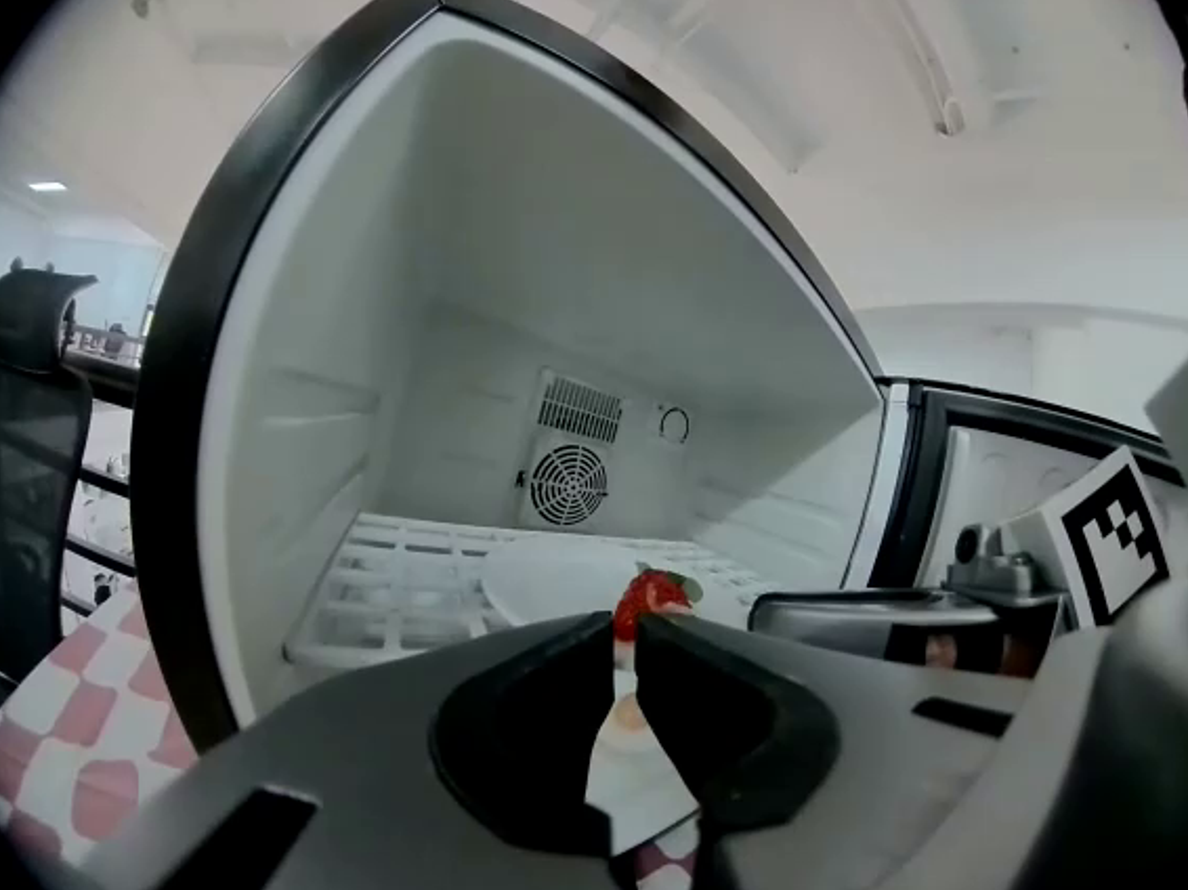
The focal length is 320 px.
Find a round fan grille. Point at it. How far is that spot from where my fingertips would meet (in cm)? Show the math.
Where the fingertips would meet: pixel (646, 608), depth ≈ 11.0 cm
Round fan grille: pixel (567, 485), depth ≈ 29.5 cm
Forward = object depth - fingertip depth = 29.5 - 11.0 = 18.5 cm
Right of the fingertips ≈ -6.2 cm
Down from the fingertips ≈ -3.2 cm
Distance = √(forward² + right² + down²) = √(18.5² + (-6.2)² + (-3.2)²) = 19.8 cm
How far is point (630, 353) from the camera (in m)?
0.274
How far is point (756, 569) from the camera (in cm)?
31.0
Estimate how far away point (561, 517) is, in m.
0.300
